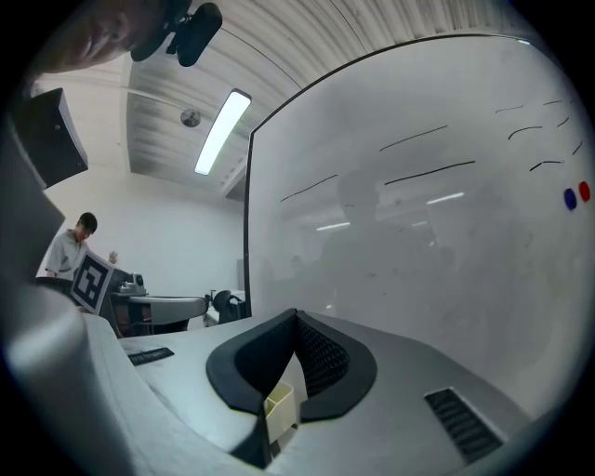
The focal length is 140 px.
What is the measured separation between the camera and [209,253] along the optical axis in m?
2.219

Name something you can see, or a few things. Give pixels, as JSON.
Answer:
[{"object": "yellow box", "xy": [280, 408]}]

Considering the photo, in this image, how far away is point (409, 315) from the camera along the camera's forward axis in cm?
13.2

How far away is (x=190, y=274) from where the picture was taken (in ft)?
6.296

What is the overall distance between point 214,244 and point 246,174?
2351mm

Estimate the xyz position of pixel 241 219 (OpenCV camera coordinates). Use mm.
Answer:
(-1185, -336, 2797)

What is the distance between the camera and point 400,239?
15.4 centimetres

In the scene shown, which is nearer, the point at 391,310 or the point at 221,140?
the point at 391,310

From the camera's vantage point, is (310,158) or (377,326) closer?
(377,326)

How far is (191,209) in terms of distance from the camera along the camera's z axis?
2111 mm

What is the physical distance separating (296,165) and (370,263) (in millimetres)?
240

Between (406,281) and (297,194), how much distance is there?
0.228m

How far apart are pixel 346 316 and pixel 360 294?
3.9 cm

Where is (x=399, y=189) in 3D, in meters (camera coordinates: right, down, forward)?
(0.136, -0.063, 0.161)

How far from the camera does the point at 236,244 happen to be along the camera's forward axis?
2613mm

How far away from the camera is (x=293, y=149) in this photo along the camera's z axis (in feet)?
0.983

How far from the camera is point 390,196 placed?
0.551 ft

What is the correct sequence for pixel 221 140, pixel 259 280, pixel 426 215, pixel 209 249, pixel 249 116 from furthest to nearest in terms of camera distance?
pixel 209 249, pixel 249 116, pixel 221 140, pixel 259 280, pixel 426 215
